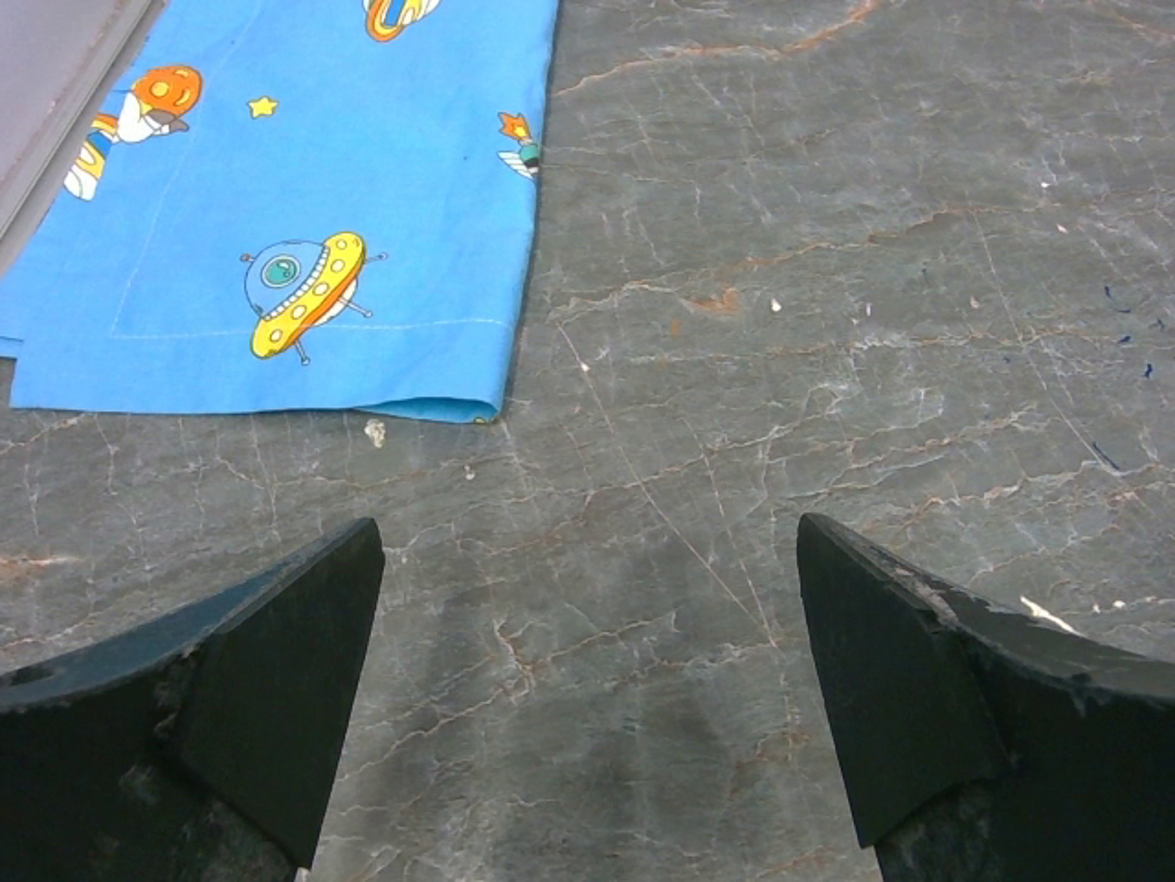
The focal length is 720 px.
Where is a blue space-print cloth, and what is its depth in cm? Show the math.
Position in the image: (314, 184)
Edge pixels: (54, 198), (537, 212)
Size in the image = √((537 − 54)² + (212 − 198)²) = 483 px
Real size ≈ 18.4 cm
Distance from the camera = focal length × real size / size in the image = 720 × 18.4 / 483 = 27.4 cm
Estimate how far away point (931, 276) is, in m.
0.261
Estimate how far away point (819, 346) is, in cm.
24.5
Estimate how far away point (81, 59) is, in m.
0.316
